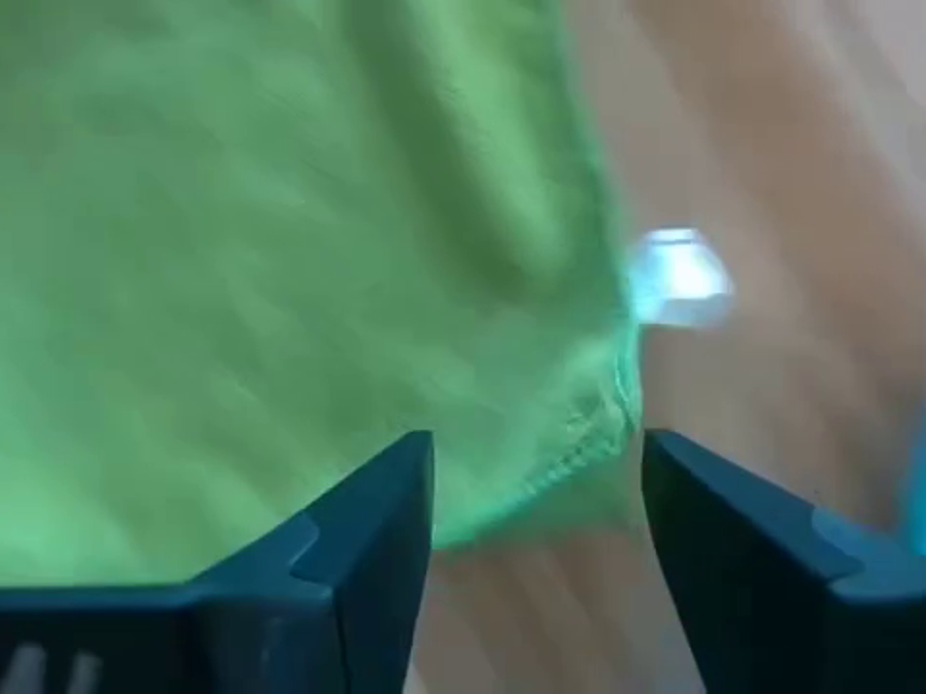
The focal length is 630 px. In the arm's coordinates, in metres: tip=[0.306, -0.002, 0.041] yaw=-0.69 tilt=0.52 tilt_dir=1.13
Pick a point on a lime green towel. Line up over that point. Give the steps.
Lime green towel: pixel (257, 211)
Spot straight below the gripper: (553, 450)
Gap right in the image ~ -0.080 m
Gap up in the image ~ 0.066 m
Image right, in the arm's axes = (cos(yaw), sin(yaw)) = (cos(-0.69), sin(-0.69)) = (0.771, -0.637)
Image up, in the arm's axes = (-sin(yaw), cos(yaw)) = (0.637, 0.771)
Move = gap right * image right + gap up * image up = -0.080 * (0.771, -0.637) + 0.066 * (0.637, 0.771) = (-0.020, 0.102) m
Target = tip + move = (0.306, -0.002) + (-0.020, 0.102) = (0.286, 0.100) m
Distance to move = sqrt((-0.020)**2 + 0.102**2) = 0.104 m
Lined up to begin with (within 0.02 m)? 0.104 >= 0.02, so no
